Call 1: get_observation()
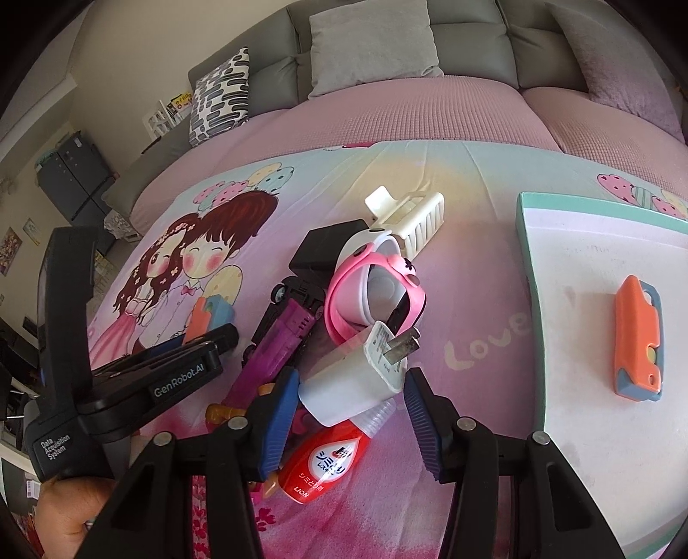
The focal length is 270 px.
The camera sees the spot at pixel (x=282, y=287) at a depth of 0.16 m.
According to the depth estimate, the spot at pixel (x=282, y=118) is 0.57 m from the camera.
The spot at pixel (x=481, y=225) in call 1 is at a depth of 0.17 m.
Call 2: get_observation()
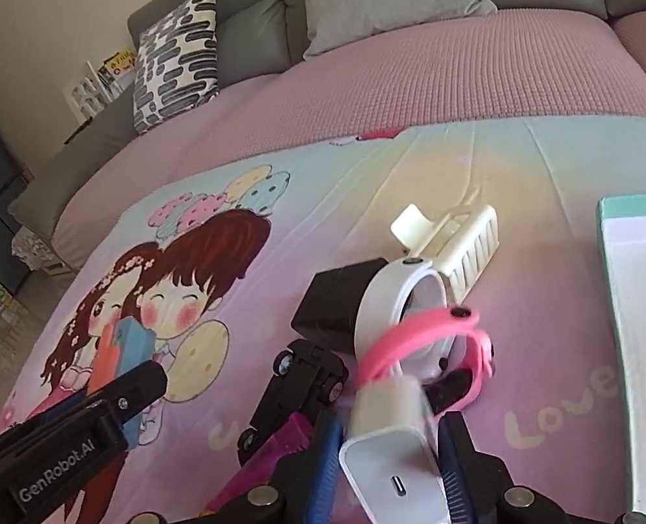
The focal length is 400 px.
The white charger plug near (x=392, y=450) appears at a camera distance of 0.10 m.
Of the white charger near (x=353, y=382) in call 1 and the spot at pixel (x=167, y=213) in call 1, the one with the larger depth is the spot at pixel (x=167, y=213) in call 1.
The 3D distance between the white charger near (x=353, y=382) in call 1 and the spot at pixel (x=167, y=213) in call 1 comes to 0.53 m.
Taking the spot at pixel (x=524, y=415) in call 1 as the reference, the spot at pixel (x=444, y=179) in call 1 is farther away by 0.11 m.
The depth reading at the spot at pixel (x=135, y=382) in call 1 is 0.08 m.
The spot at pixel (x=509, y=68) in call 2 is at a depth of 0.39 m.
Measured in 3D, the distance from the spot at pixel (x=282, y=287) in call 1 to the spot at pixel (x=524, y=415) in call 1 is 0.16 m.
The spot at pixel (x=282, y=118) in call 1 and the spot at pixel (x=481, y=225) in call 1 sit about 0.66 m from each other.
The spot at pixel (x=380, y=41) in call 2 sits 0.64 m from the camera.
